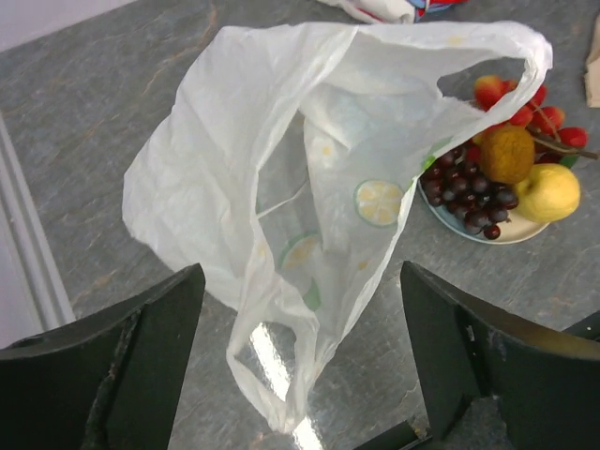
Left/right offset of the bag at <276, 177> with respect to the end effector? Answer in a sentence.
Answer:
The TCP must translate sideways to align with the bag at <276, 177>, by 3.8 cm to the left.
How far do I shift left or right to line up with the orange-brown fruit at <507, 147>? Answer in a sentence.
Answer:
Taken left-right from the claw, the orange-brown fruit at <507, 147> is located 22.6 cm to the right.
How far should the end effector advance along its axis to be level with the orange-brown fruit at <507, 147>? Answer in a sentence.
Answer:
The approach depth from the fingertips to the orange-brown fruit at <507, 147> is about 24.4 cm.
